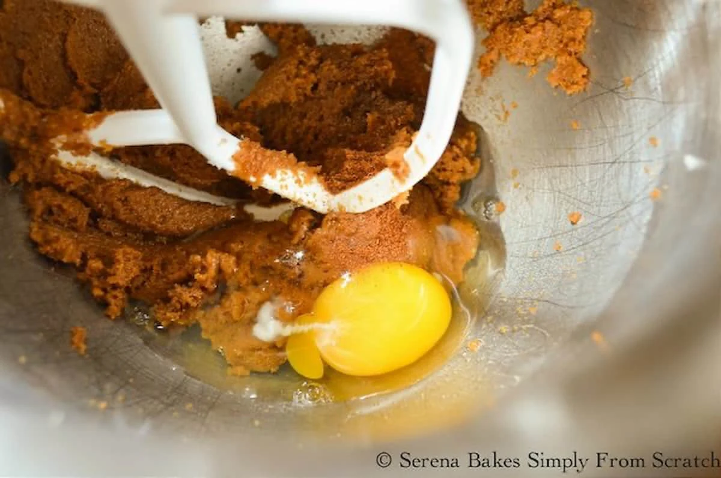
the raw egg camera distance (centimetres) ... 30
the spot at pixel (691, 135) depth from viewpoint (centimetres) ... 30
the spot at pixel (393, 48) observed depth (centimetres) ... 33
camera range to the spot at pixel (86, 77) (centimetres) ... 31
camera depth of the spot at pixel (422, 332) (centimetres) ... 30
Euclidean distance the raw egg at (371, 322) to the spot at pixel (86, 77) (centimetres) ... 11
